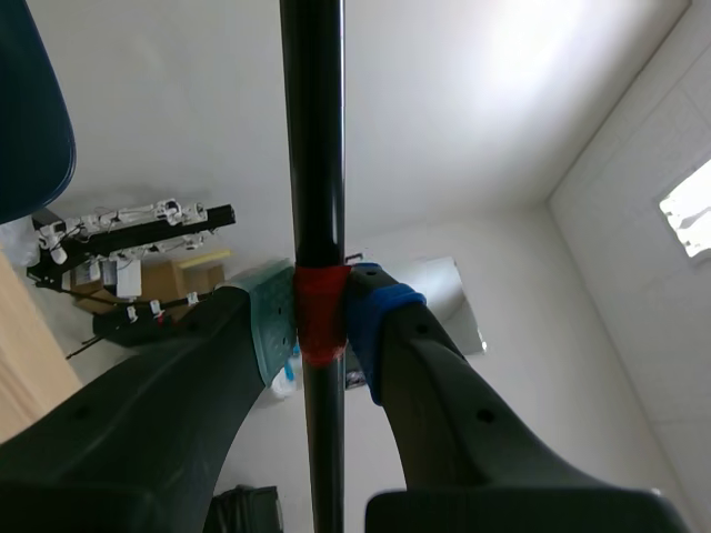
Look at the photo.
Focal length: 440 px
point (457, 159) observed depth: 207 centimetres
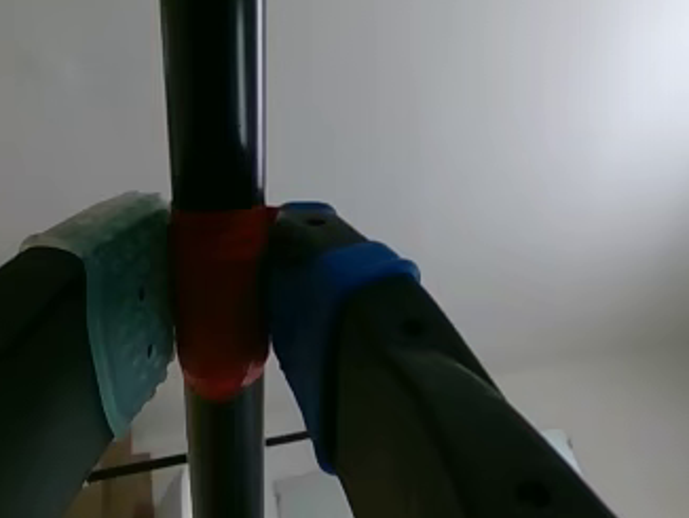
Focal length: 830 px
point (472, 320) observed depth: 241 centimetres
